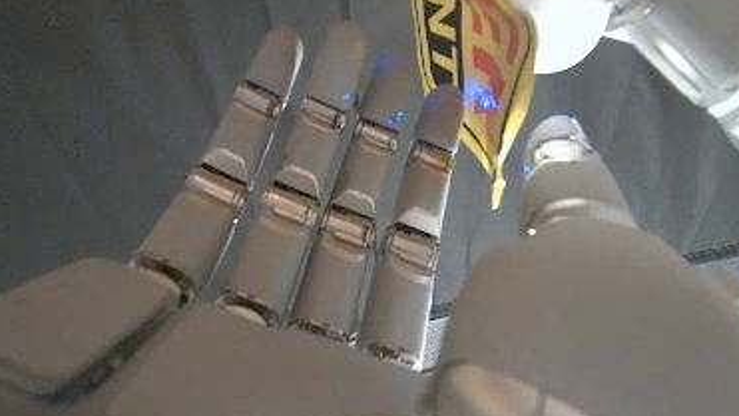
(1) the depth at the point at (712,182)? Use meters. Just the number.
Solution: 0.757
(2) What's the depth of the point at (50,66) in this frame? Use meters. Just the number.
Solution: 0.464
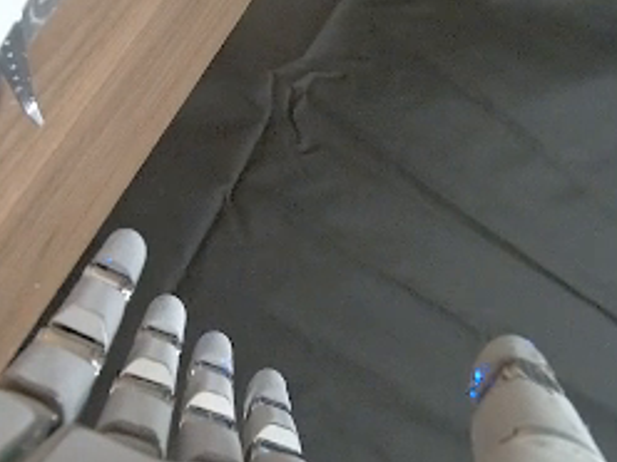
(3) the depth at the point at (463,90)? Use meters. Just the number.
Solution: 0.603
(4) What's the depth of the point at (217,31) in this frame? Use meters. Just the number.
Solution: 0.523
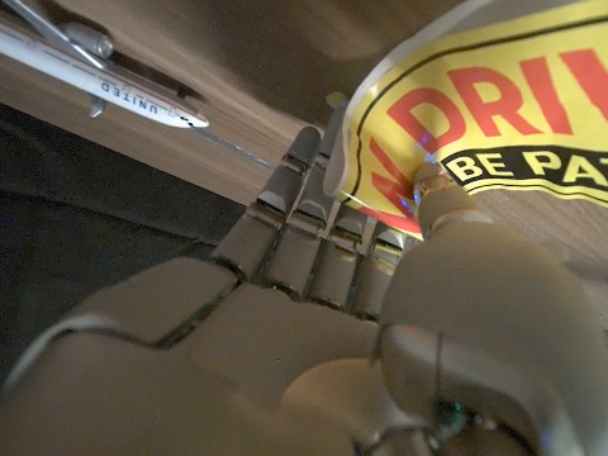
(5) the depth at the small white toy airplane at (100,79)? Use meters. Just the number.
Solution: 0.168
(6) What's the depth of the point at (109,36) in this frame? Use meters. Just the number.
Solution: 0.161
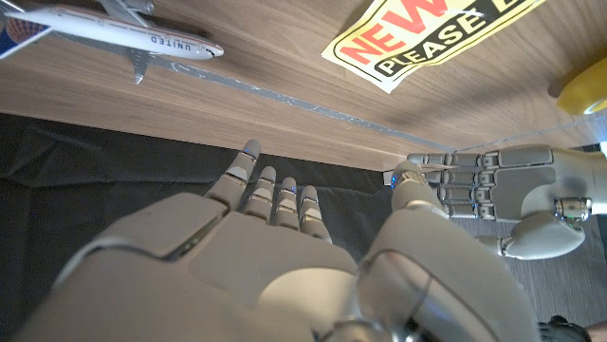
(7) the depth at the point at (517,198)? Use meters. Just the number.
Solution: 0.255
(8) What's the depth of the toy airliner at (104,30) in this frame? Use meters. Just the number.
Solution: 0.155
